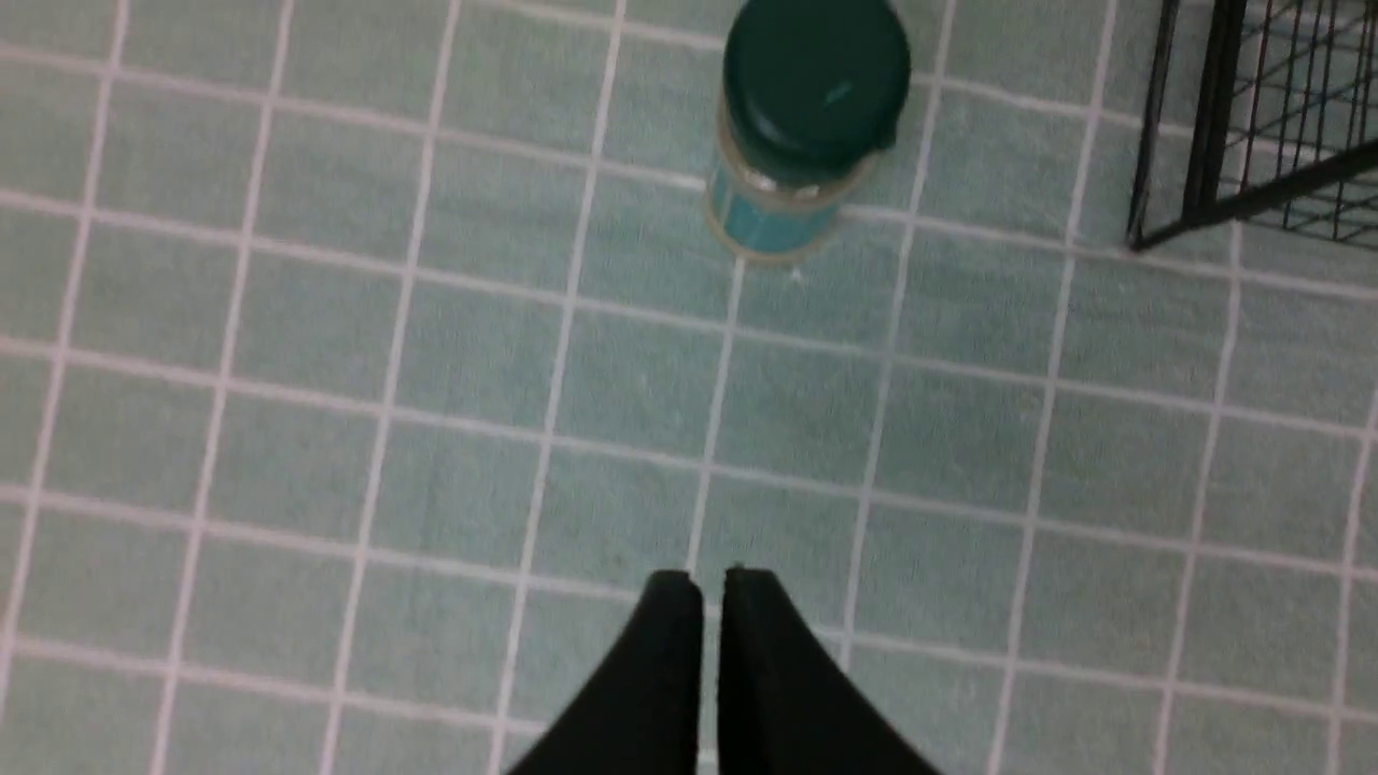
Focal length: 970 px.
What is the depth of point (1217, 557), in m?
0.287
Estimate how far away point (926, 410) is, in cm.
28.8
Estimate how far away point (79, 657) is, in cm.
28.3
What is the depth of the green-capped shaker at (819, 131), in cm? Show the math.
Real span: about 3.5 cm
Opposite edges: (718, 118), (895, 141)
Span in pixels = sqrt((895 - 718)^2 + (141 - 118)^2) = 178 px
Distance = focal length * real span / span in pixels = 970 * 3.5 / 178 = 19.1 cm
